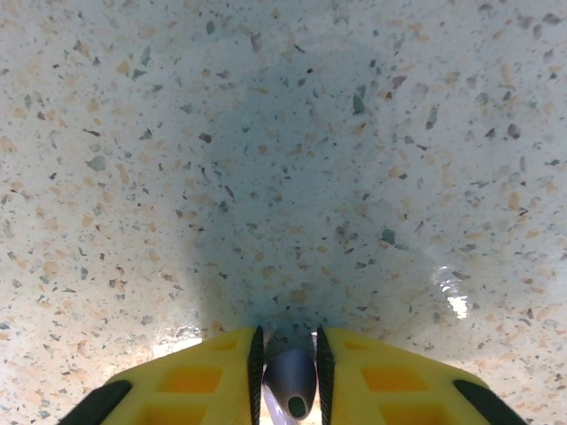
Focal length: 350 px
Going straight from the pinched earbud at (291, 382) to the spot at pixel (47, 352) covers 0.072 metres.
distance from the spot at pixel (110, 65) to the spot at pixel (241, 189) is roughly 0.039 metres
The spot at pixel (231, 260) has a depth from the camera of 0.087 metres.
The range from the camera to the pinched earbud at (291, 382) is 0.086 metres.
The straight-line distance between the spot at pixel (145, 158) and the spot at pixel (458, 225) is 0.075 metres.
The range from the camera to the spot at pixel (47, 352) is 0.099 metres.
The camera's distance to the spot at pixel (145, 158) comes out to 0.081 metres.
